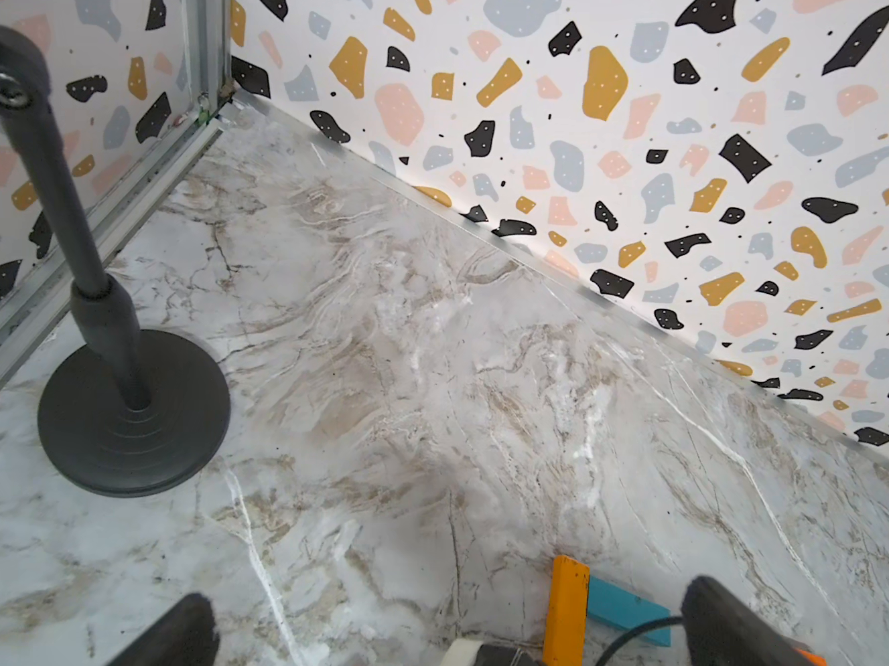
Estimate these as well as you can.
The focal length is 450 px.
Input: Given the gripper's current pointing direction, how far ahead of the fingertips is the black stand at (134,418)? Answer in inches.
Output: approximately 7.6 inches
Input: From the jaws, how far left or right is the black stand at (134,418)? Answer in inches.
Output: left by 7.9 inches
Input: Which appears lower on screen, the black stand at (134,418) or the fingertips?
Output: the fingertips
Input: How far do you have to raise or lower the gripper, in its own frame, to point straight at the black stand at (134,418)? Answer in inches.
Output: down by 3.4 inches
